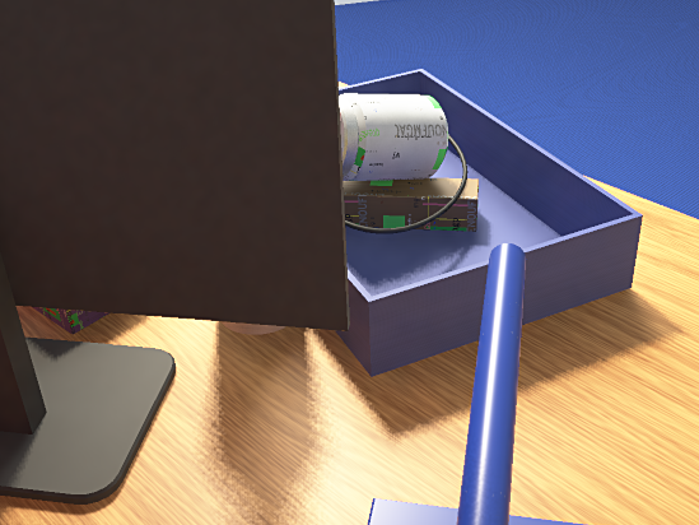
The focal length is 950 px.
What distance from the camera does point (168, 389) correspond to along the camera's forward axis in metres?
0.768

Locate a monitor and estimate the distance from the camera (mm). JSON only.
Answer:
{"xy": [55, 190], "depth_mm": 617}

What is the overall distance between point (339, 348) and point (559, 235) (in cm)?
26.6

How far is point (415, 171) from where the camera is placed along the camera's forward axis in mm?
930

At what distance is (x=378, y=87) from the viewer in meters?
1.086

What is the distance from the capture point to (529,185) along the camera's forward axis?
0.956 metres

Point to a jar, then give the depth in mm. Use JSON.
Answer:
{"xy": [391, 136], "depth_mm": 895}

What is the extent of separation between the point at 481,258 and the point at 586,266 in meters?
0.114

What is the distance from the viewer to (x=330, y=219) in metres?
0.593

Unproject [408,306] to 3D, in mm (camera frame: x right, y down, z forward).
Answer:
(46, 34, 748)

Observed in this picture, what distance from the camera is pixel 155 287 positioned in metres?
0.648

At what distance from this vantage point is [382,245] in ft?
3.042

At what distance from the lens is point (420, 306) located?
0.754 meters

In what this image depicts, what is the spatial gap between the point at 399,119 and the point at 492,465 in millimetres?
572

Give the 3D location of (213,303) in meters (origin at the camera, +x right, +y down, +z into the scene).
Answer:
(-0.093, 0.028, 0.647)
